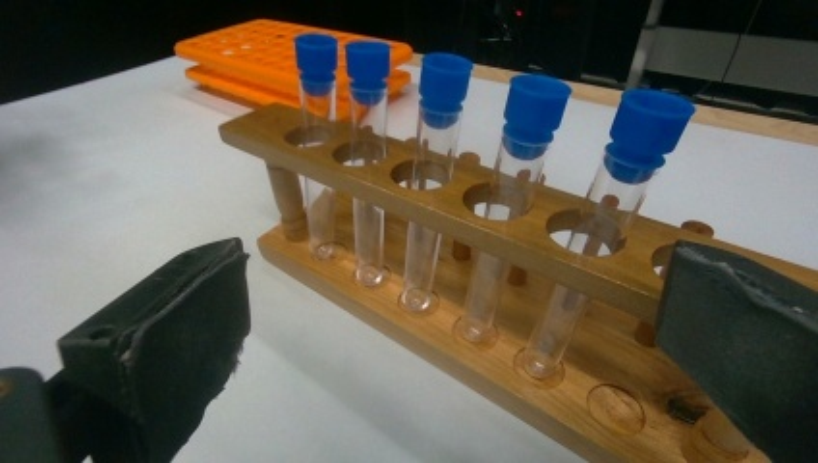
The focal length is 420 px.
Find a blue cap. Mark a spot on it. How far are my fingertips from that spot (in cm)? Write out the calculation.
Where the fingertips would meet: pixel (441, 255), depth ≈ 11.2 cm
Blue cap: pixel (317, 45), depth ≈ 15.1 cm
Ahead = object depth - fingertip depth = 15.1 - 11.2 = 3.9 cm
Right of the fingertips ≈ -4.2 cm
Down from the fingertips ≈ -7.4 cm
Distance = √(ahead² + right² + down²) = √(3.9² + (-4.2)² + (-7.4)²) = 9.4 cm
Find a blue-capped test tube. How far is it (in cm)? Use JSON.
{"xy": [654, 112], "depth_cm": 9.5}
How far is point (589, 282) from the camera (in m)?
0.11
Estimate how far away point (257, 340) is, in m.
0.20
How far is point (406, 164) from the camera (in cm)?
16.3
